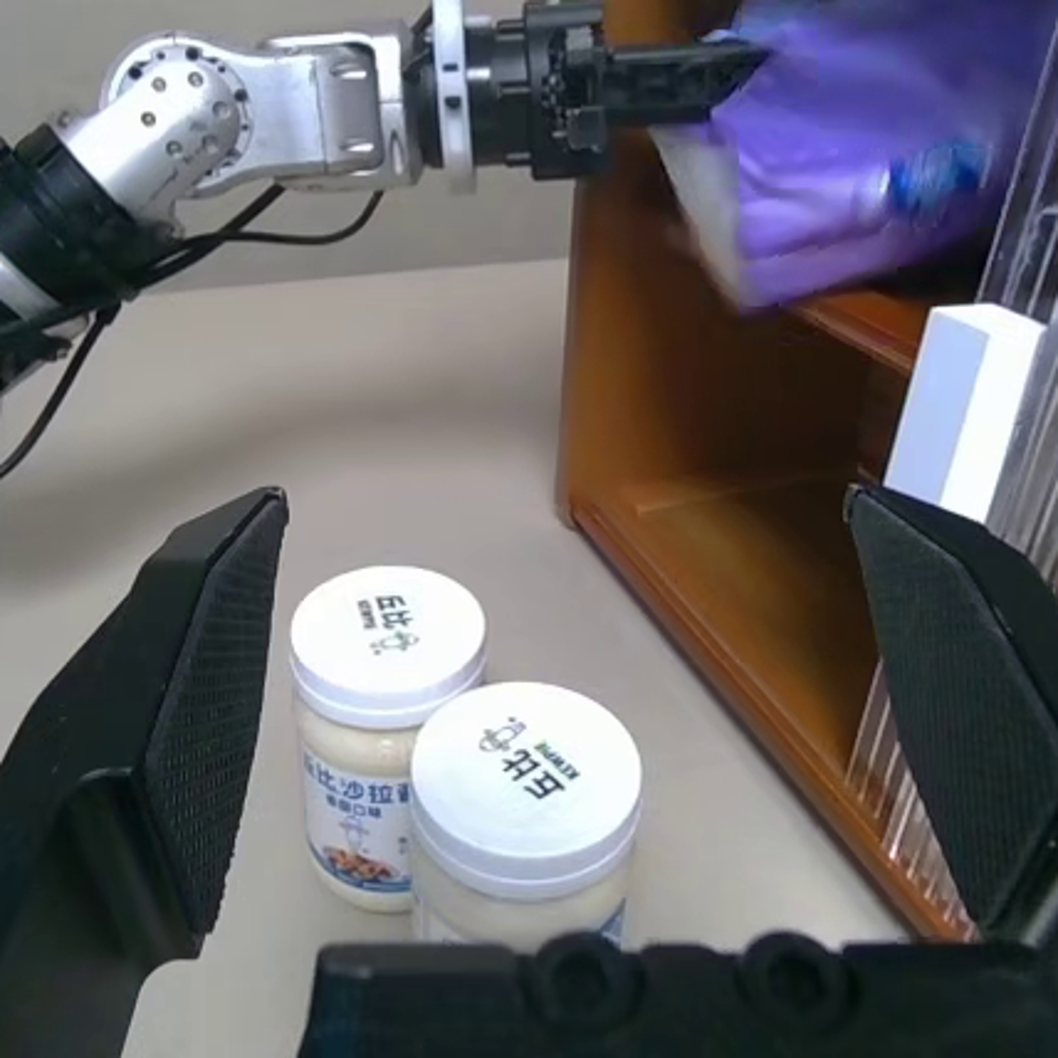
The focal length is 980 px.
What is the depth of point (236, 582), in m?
0.091
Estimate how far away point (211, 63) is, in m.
0.327
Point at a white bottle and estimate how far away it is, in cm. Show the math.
Pixel: (389, 639)
Edge pixels: (389, 567), (389, 910)
Apparent size = 910 - 567 = 343 px
True size ≈ 10.0 cm
Distance = focal length * true size / apparent size = 980 * 10.0 / 343 = 28.6 cm
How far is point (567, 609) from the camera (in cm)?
42.7
